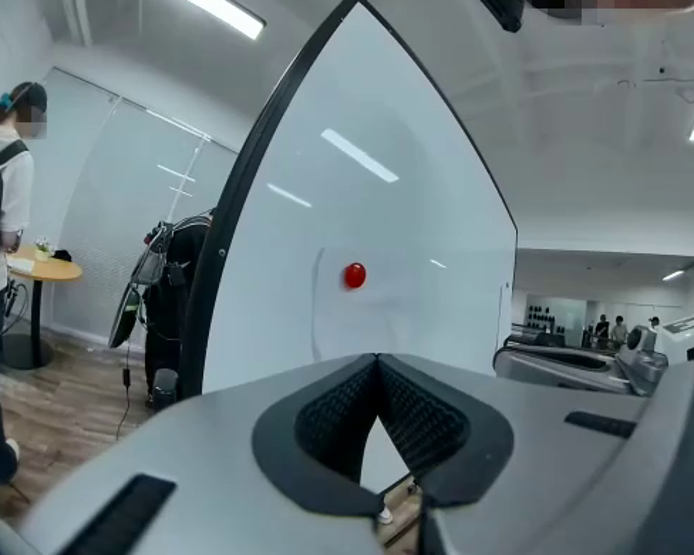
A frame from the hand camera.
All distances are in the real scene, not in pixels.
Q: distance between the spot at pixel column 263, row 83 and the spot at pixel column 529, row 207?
4.00 m
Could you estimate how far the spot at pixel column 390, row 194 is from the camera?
0.28 m
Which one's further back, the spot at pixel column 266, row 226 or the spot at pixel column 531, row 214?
the spot at pixel column 531, row 214
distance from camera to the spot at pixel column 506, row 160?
2.16 m
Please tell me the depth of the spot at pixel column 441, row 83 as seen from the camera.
1.75 m
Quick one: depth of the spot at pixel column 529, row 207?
2.30 m
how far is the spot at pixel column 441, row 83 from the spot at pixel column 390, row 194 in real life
2.80 m
